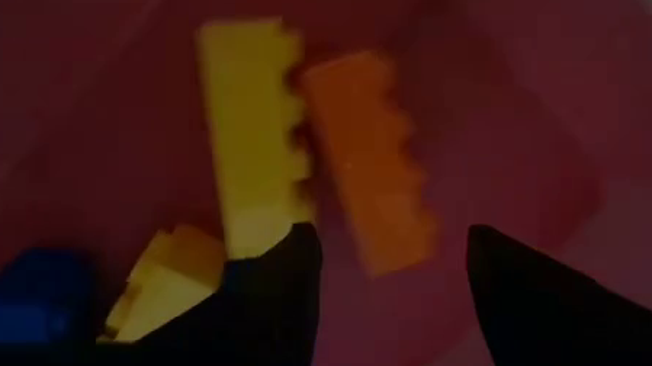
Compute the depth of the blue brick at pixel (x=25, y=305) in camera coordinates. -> About 0.136 m.
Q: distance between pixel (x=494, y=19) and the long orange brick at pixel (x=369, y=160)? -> About 0.072 m.
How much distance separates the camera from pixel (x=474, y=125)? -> About 0.165 m.
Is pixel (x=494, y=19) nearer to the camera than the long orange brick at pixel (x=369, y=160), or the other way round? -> The long orange brick at pixel (x=369, y=160).
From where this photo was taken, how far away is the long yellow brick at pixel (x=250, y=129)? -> About 0.125 m.
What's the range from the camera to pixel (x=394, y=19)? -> About 0.150 m.
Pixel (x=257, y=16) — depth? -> About 0.147 m.
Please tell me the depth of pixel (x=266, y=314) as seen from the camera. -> About 0.065 m.
